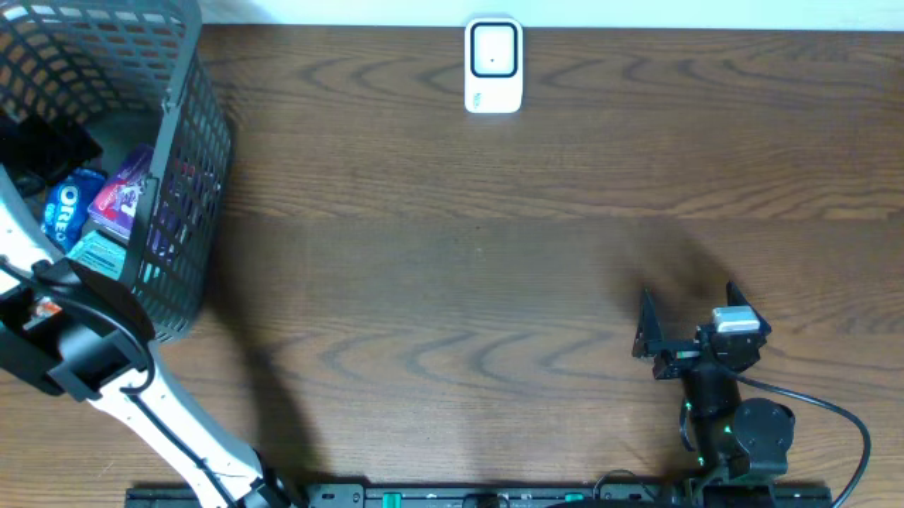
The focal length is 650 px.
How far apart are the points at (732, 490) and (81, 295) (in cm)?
62.4
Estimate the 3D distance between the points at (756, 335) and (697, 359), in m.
0.078
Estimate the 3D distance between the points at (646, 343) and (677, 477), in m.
0.167
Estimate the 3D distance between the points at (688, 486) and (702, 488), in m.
0.030
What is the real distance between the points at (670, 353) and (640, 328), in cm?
6.7
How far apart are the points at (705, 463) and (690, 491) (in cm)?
3.4
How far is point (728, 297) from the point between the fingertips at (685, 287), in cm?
5.1
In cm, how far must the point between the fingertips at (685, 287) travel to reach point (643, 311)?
5.9
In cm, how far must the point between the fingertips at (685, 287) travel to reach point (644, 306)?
5.9
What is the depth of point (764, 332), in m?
0.703
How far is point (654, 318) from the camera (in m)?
0.722
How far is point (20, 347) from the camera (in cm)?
49.4
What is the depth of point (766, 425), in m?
0.595
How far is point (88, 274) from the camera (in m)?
0.516
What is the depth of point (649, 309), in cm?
73.2
